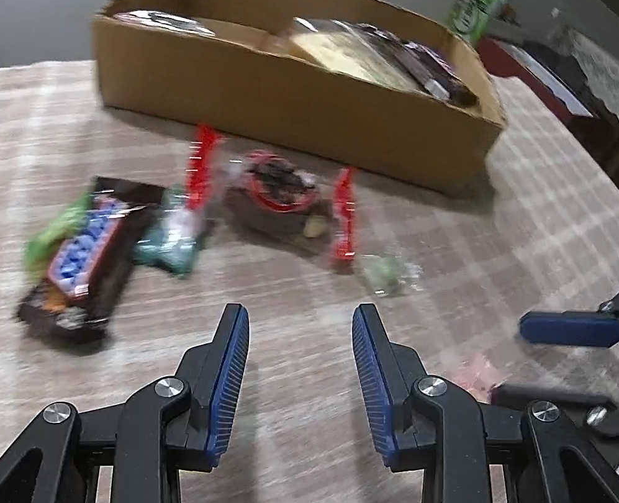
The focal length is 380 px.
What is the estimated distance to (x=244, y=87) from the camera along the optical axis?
190 millimetres

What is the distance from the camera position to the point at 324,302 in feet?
0.569

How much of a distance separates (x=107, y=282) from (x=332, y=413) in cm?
10.4

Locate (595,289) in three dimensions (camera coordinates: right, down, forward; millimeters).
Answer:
(213, 33, 226)

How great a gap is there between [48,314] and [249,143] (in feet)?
0.491

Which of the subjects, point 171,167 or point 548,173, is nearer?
point 171,167

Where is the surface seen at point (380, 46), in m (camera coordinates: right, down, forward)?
(0.054, -0.151, 0.252)

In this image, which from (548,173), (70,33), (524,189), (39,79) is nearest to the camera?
(39,79)

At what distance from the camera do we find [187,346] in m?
0.145

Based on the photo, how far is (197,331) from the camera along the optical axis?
0.491ft

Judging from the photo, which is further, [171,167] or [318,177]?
[318,177]

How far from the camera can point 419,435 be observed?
0.071 metres

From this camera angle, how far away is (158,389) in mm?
78

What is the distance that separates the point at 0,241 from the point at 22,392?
0.253 ft

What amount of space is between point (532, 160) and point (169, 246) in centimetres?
32.1

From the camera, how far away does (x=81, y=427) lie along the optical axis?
67 mm

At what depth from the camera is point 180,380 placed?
8.2cm

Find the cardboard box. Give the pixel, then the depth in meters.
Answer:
[308, 108], 0.198 meters
